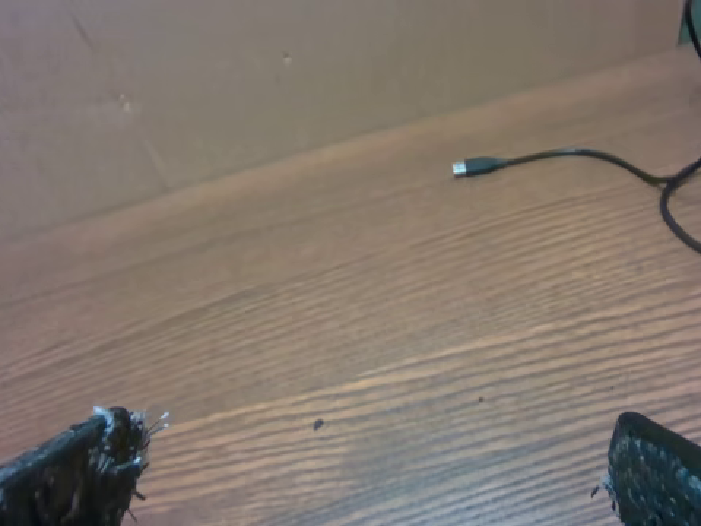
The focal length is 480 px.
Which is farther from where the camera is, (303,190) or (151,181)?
(151,181)

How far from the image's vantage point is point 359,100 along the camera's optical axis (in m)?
0.574

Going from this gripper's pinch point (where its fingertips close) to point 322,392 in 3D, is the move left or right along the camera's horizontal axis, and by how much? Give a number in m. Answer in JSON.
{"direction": "left", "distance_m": 0.023}

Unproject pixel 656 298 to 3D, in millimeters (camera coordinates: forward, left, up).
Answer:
(273, -185, -22)

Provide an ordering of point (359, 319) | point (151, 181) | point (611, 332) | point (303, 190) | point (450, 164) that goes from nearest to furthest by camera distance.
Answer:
1. point (611, 332)
2. point (359, 319)
3. point (450, 164)
4. point (303, 190)
5. point (151, 181)

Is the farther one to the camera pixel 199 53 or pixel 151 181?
pixel 151 181

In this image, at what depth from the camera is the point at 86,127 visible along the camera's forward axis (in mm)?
566

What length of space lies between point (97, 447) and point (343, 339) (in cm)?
24.3

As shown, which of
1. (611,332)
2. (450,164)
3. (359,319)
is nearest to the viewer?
(611,332)

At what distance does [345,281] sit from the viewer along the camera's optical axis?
0.370 metres

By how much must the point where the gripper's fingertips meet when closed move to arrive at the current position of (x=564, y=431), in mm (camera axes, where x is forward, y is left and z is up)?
(132, -100, -49)

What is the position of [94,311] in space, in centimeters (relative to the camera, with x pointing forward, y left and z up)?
(43.4, 22.6, -4.3)

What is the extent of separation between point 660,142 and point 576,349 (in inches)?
10.28

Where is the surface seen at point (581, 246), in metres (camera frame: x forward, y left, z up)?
(0.328, -0.166, 0.012)

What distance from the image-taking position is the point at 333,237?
1.394ft

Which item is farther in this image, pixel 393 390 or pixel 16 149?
pixel 16 149

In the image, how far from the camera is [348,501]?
232 millimetres

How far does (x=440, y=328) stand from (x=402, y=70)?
370 mm

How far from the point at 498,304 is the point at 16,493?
0.279 meters

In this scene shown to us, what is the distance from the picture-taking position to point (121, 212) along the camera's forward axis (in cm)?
60.1

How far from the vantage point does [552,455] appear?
8.65 inches

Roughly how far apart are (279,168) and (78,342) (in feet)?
0.947

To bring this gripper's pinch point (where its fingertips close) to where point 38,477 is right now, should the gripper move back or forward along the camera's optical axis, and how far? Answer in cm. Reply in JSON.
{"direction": "back", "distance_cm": 2.5}

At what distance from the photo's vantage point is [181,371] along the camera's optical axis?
1.116 feet

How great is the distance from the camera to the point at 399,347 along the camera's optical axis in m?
0.302

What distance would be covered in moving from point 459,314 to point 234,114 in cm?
39.6

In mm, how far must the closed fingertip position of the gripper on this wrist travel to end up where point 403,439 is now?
167
